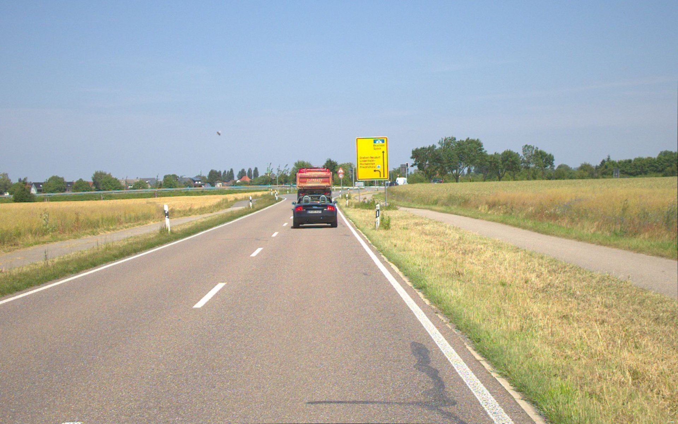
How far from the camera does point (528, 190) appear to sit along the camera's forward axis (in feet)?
233

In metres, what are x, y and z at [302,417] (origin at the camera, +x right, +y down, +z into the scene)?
(-0.23, 1.40, 8.11)

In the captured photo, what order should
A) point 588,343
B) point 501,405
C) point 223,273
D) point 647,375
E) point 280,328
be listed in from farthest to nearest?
point 223,273, point 280,328, point 588,343, point 647,375, point 501,405

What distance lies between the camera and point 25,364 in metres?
10.6

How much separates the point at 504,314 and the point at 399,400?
5643 millimetres

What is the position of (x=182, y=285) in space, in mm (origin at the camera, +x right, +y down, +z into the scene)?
(-2447, 1221, 19153)

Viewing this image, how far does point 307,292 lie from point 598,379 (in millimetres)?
8623

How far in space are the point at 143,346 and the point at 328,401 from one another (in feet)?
11.8

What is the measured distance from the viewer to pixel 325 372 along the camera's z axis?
33.0 feet

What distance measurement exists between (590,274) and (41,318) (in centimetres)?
1076

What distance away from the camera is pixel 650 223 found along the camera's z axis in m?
35.7

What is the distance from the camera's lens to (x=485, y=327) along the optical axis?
12848 millimetres

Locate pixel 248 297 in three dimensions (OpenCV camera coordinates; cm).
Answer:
(-123, 125, 1686)

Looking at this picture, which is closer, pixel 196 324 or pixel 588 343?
pixel 588 343

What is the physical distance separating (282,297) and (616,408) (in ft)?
30.1

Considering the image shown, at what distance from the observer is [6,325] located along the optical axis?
13994 millimetres

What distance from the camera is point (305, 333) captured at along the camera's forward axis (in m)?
12.8

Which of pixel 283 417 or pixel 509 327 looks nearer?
pixel 283 417

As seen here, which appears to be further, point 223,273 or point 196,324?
point 223,273

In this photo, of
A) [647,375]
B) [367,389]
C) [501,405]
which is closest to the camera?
[501,405]

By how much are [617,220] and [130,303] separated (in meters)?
26.9

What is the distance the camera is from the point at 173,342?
473 inches

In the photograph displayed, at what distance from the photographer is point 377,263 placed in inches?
964
